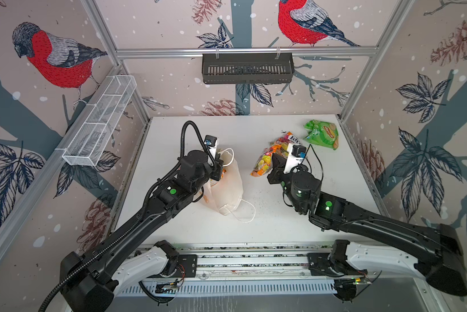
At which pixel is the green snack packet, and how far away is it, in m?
(325, 134), 1.035 m
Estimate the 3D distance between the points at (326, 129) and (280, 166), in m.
0.574
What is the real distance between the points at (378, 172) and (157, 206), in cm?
98.5
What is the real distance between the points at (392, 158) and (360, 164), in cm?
20.0
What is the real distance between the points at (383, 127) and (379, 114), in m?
0.064
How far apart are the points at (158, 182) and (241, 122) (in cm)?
76.5
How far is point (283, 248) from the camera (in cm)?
80.5
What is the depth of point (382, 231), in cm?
46.2
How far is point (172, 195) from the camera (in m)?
0.517
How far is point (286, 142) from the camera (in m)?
1.072
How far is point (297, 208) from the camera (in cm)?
55.5
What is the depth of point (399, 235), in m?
0.448
